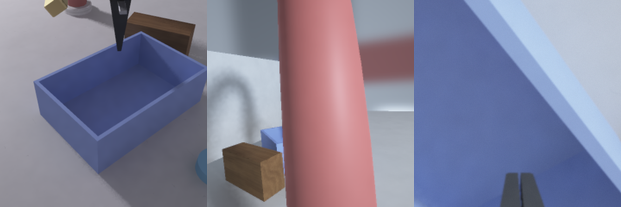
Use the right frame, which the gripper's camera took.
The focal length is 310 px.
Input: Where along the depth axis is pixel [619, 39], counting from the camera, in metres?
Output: 0.200 metres.
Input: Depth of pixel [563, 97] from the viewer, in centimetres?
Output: 12.3 centimetres.
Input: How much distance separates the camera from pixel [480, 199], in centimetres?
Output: 27.3 centimetres.
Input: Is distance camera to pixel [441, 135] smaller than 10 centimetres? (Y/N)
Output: N.
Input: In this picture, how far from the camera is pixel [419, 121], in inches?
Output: 8.7 inches.
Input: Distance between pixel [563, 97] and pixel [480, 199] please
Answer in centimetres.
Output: 18.0 centimetres.
